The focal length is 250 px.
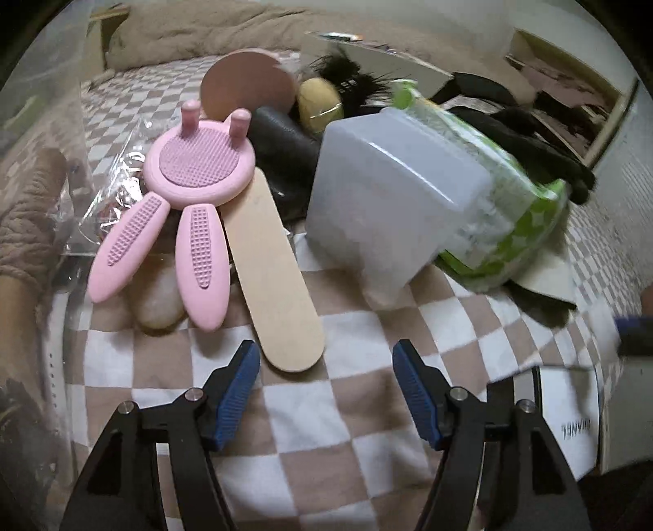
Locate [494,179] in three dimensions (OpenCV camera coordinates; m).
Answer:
(0.127, -0.075, 0.144)

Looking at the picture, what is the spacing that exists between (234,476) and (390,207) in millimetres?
159

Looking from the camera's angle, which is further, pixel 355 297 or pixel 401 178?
pixel 355 297

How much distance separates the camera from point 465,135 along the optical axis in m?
0.144

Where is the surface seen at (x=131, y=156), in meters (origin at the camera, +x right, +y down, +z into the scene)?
(-0.239, -0.154, 0.216)

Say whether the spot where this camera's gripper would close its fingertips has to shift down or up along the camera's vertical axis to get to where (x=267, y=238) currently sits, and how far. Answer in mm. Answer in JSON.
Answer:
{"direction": "up", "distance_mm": 60}

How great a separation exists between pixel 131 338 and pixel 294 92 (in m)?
0.237

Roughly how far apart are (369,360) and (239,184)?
135 millimetres

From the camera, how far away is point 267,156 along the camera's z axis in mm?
182

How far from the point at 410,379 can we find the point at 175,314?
5.23 inches

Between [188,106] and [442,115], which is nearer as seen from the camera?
[188,106]

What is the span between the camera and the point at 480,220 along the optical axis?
0.163 meters

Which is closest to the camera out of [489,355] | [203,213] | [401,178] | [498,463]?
[498,463]

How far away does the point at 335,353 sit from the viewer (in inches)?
5.76

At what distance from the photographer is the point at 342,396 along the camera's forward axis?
133mm

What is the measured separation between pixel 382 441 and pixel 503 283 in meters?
0.182

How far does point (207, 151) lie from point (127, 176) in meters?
0.156

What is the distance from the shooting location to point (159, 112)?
280 mm

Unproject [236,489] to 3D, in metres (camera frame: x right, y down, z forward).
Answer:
(-0.045, 0.108, 0.092)

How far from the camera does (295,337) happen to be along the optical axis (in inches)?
5.36

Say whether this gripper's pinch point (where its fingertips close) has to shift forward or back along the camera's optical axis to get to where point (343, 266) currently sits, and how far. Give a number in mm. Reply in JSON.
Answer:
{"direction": "forward", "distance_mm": 42}

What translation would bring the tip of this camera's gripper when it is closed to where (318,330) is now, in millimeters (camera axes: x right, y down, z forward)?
(-2, -7, 9)

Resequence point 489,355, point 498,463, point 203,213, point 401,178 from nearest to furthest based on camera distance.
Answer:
point 498,463
point 401,178
point 203,213
point 489,355

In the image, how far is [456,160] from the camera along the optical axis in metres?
0.123

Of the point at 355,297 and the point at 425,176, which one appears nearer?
the point at 425,176

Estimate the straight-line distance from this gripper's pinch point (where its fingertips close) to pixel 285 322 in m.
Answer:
0.025

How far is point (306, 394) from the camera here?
130 mm
